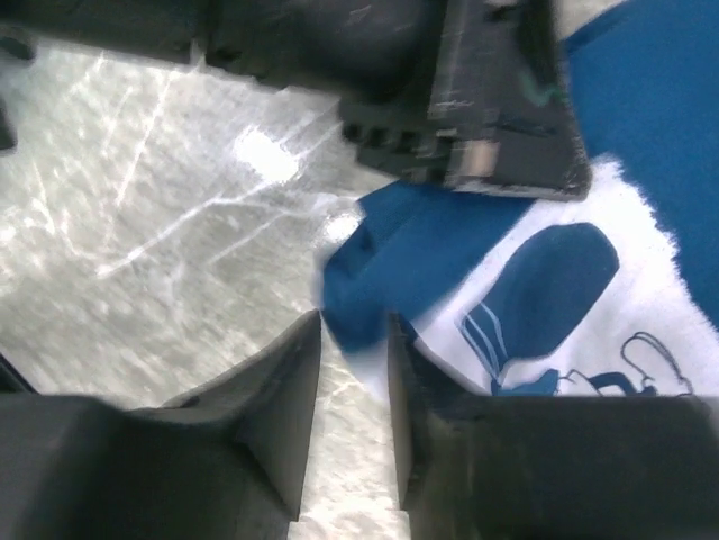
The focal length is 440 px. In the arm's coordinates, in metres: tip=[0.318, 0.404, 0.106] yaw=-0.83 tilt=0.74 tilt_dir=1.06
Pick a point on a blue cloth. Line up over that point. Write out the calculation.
Blue cloth: pixel (643, 61)
Going straight down, the gripper lands at: (397, 282)
Gap right in the picture ≈ 0.096 m
Gap up in the picture ≈ 0.093 m
Picture right, in the arm's axes = (cos(yaw), sin(yaw)) = (cos(-0.83), sin(-0.83)) = (0.675, -0.738)
Picture up, in the arm's axes = (-sin(yaw), cos(yaw)) = (0.738, 0.675)
Move = gap right * picture right + gap up * picture up = 0.096 * (0.675, -0.738) + 0.093 * (0.738, 0.675) = (0.133, -0.008) m
Goal = tip + move = (0.318, 0.404) + (0.133, -0.008) = (0.451, 0.396) m
Distance to move = sqrt(0.133^2 + (-0.008)^2) = 0.133 m
Lined up already (within 0.02 m)? 0.133 >= 0.02, so no
